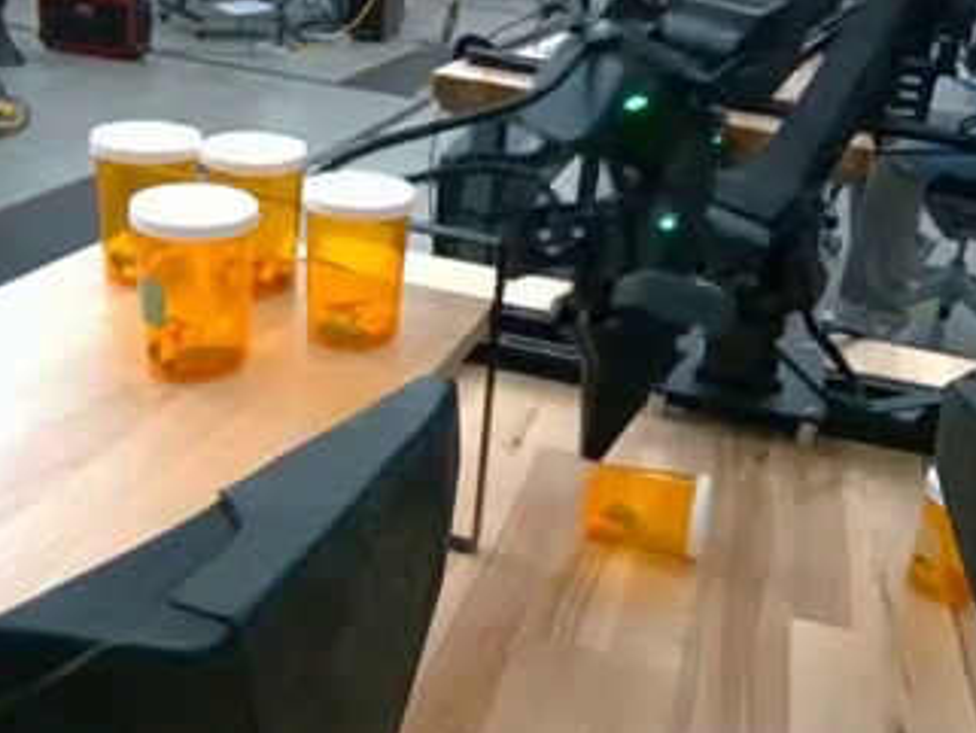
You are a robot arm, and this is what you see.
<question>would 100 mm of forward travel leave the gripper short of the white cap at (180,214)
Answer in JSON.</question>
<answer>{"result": true}</answer>
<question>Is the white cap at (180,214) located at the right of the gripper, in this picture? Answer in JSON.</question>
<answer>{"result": false}</answer>
